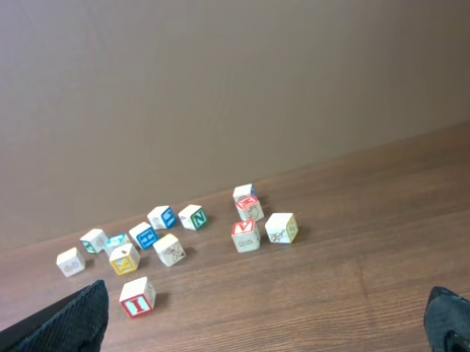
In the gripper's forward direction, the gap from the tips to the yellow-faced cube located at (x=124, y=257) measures 31.4 centimeters.
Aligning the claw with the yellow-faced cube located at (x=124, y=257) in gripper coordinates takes 20.9 centimeters to the left and 22.6 centimeters down.
